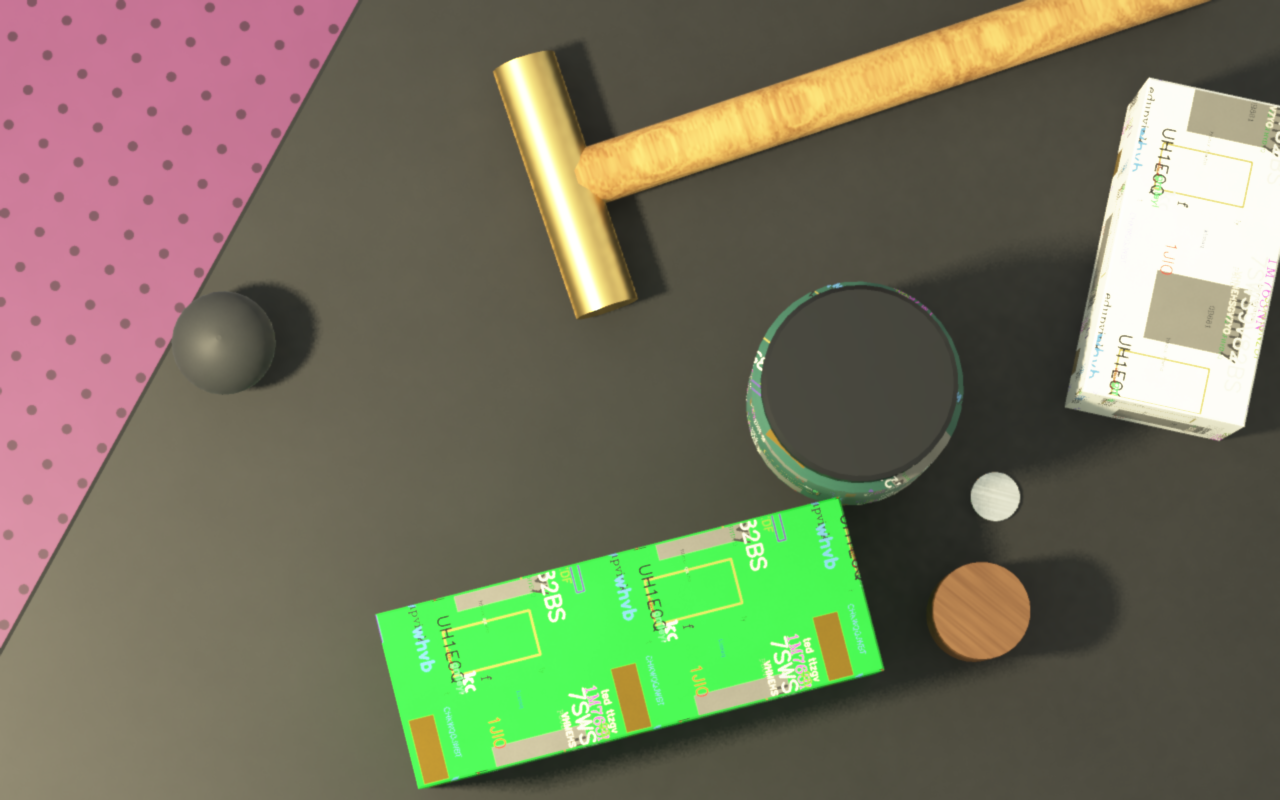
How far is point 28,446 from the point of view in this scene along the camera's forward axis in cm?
272.1

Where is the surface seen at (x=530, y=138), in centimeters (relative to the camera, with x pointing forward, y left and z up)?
(179.1, 4.6, 10.9)

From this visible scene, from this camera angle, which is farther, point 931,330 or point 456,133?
point 456,133

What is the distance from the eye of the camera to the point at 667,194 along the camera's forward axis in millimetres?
1813

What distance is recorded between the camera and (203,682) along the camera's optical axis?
1.795 metres

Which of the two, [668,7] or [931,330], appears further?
[668,7]

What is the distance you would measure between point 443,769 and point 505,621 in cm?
6.4

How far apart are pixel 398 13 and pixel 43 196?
95.6 centimetres

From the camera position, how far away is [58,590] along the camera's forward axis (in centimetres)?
179.9

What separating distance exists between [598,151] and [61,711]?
323 mm

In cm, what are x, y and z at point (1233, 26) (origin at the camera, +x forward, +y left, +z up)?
(182.0, -25.1, 15.8)

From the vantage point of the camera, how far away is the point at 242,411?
1805 mm

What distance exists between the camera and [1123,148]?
179.2 centimetres

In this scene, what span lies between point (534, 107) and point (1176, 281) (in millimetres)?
276

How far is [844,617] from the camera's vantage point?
68.04 inches

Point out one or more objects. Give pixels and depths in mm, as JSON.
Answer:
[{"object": "cylinder", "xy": [978, 612], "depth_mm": 1755}, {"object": "jar", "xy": [854, 392], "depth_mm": 1700}]

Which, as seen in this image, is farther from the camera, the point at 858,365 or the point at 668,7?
the point at 668,7

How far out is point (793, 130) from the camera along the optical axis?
1.795 meters
